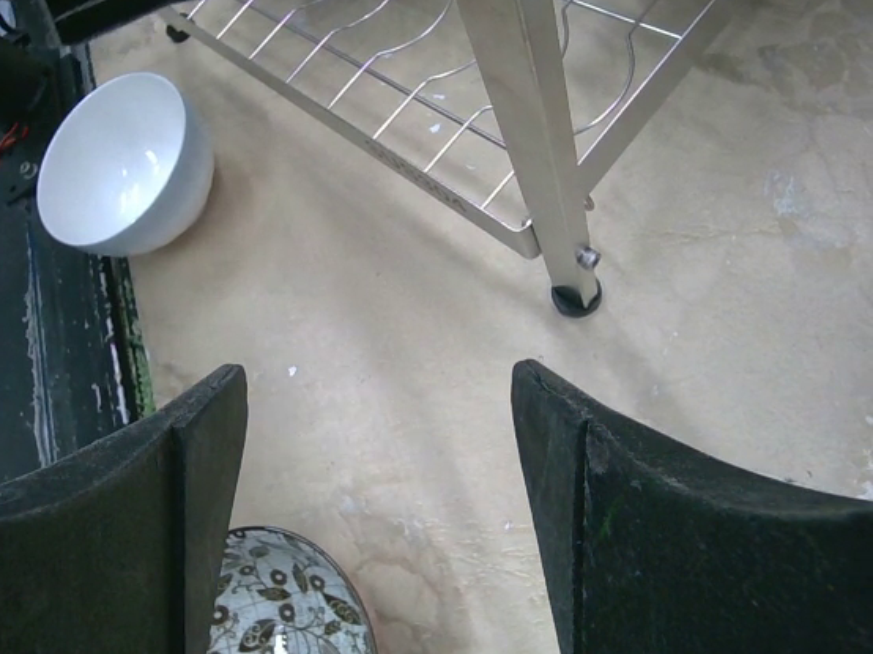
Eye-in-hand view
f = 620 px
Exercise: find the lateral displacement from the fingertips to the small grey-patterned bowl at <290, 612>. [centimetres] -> left by 4.2
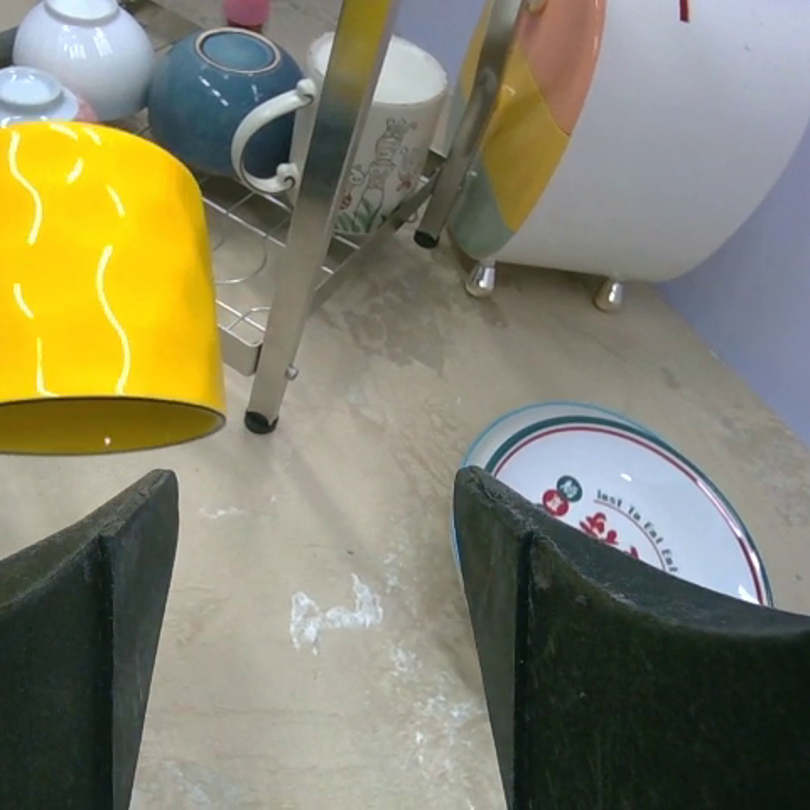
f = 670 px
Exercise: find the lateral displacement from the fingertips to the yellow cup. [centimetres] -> left by 6.2
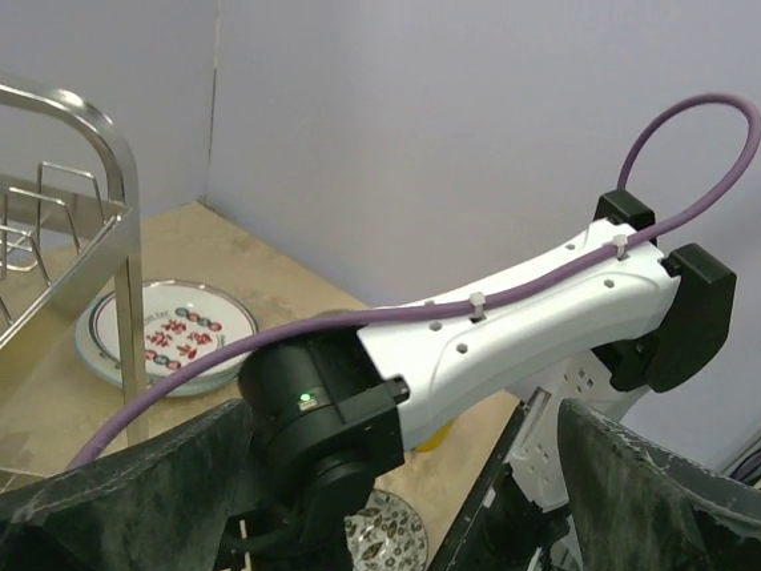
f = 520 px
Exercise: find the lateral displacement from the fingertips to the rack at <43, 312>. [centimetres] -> left by 16.6
